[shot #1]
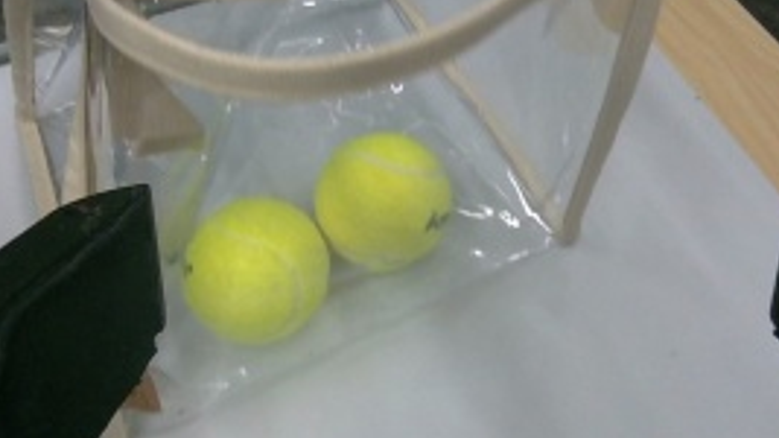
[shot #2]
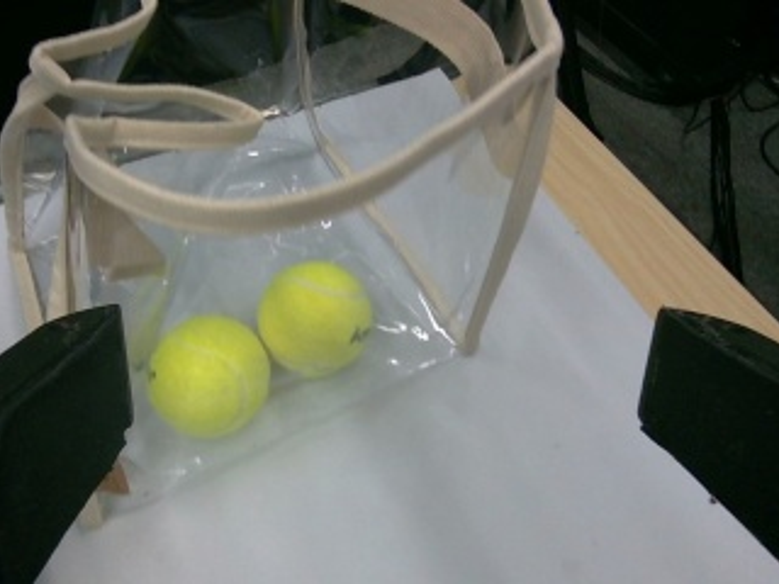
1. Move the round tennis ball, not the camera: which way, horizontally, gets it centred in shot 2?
Right
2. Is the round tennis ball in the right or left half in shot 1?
Left
